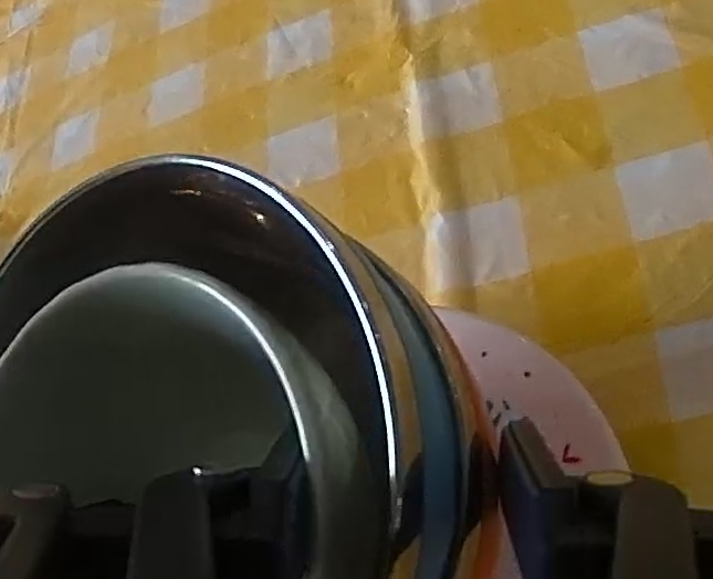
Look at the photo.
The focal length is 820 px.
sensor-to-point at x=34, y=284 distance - 165 mm
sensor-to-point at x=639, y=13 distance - 263 mm
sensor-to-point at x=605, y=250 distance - 240 mm
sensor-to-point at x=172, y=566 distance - 75 mm
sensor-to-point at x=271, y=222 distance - 141 mm
